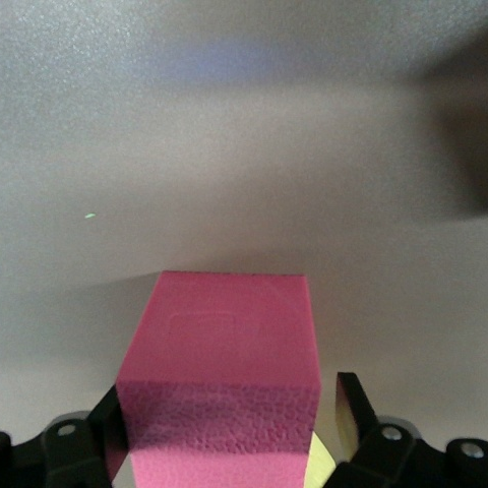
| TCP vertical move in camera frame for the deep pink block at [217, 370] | Up |
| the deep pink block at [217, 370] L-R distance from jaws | 0.4 cm left |
